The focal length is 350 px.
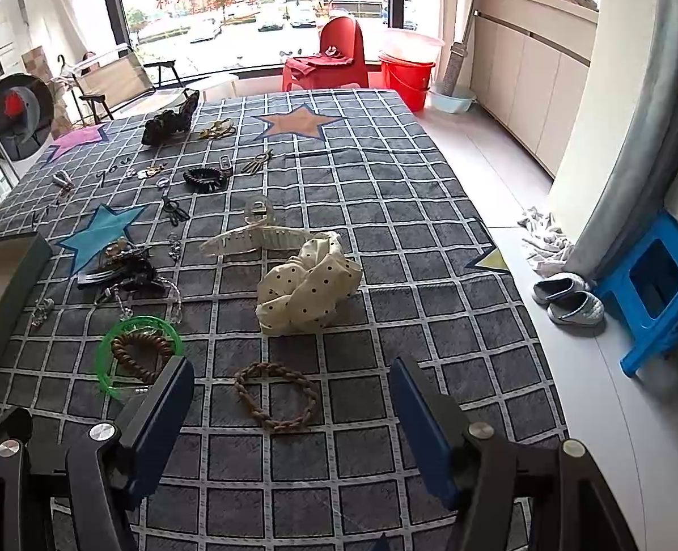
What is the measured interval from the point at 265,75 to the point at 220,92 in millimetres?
376

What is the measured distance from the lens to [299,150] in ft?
1.476

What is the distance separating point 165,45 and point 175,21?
175mm

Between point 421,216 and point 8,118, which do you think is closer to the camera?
point 421,216

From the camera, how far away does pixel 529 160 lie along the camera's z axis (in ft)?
5.186

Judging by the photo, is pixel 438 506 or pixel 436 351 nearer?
pixel 438 506

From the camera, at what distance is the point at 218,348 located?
0.256 metres

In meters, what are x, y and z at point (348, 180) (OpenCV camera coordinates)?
(0.013, -0.112, 0.404)

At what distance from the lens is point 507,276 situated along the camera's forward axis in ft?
1.007

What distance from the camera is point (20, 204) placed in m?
0.395

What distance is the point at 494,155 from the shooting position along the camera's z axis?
1.578 m

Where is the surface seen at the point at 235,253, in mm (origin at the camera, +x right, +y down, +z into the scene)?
(-98, -21, 323)

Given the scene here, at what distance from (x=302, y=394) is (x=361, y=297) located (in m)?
0.097

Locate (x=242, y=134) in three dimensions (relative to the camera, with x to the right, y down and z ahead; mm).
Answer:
(-143, -219, 493)

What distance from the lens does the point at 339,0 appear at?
1.659 m

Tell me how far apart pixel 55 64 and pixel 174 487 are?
2.366 meters

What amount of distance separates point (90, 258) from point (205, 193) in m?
0.157

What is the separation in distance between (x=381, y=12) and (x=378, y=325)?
7.361 feet

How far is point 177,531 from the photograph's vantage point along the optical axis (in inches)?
6.34

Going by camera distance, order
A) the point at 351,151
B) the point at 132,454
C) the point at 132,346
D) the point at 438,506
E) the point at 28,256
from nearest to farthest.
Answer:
1. the point at 132,454
2. the point at 438,506
3. the point at 132,346
4. the point at 28,256
5. the point at 351,151

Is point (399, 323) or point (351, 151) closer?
point (399, 323)

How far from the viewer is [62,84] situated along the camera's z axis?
1249mm

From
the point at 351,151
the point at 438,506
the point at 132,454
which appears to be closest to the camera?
the point at 132,454
